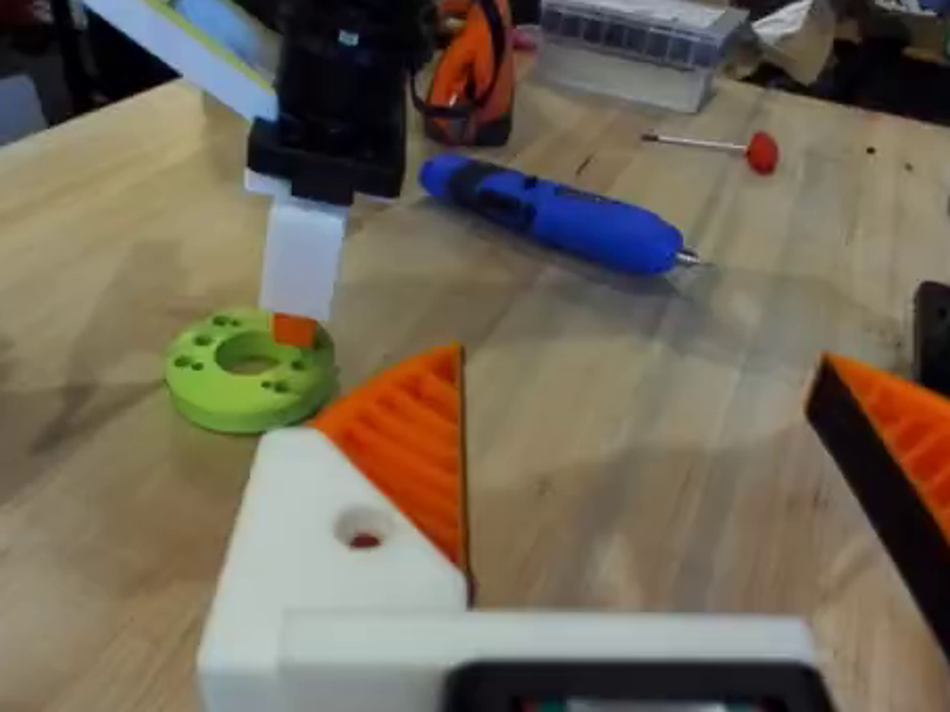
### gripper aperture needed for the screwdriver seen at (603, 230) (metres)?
About 0.041 metres, judging by the image.

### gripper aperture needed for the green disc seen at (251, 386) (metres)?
About 0.087 metres, judging by the image.

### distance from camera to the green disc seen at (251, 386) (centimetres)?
That's 38.8 centimetres.

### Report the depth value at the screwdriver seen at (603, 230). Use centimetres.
Roughly 52.0 centimetres from the viewpoint.

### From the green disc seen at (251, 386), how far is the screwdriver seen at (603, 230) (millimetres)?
The distance is about 263 millimetres.

